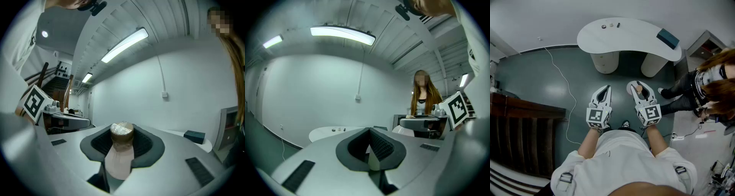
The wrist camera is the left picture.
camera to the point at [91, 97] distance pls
Somewhere near 3536 millimetres.
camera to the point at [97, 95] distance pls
Somewhere near 2823 millimetres.
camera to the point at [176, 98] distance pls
Somewhere near 722 millimetres.
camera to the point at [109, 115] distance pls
Somewhere near 1918 millimetres.
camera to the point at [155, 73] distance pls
Somewhere near 989 millimetres.
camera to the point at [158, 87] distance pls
Somewhere near 942 millimetres.
